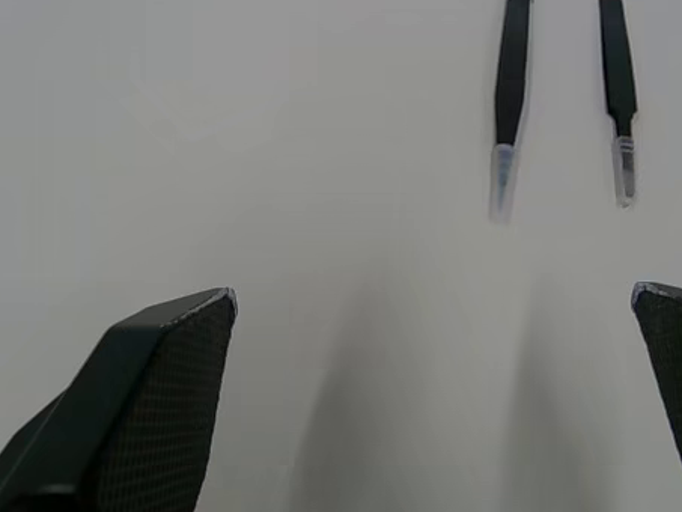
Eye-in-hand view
1. Of the two, the point at <328, 295> and the point at <535, 494>, which one is farther back?
The point at <328, 295>.
2. What's the z-distance of the point at <372, 158> from the camera?
6.6 inches.
3. What is the distance between the point at <298, 252> and the point at <328, 295>, measured point to point?
0.6 inches.
4. What's the depth to the point at <298, 252>?
5.9 inches.
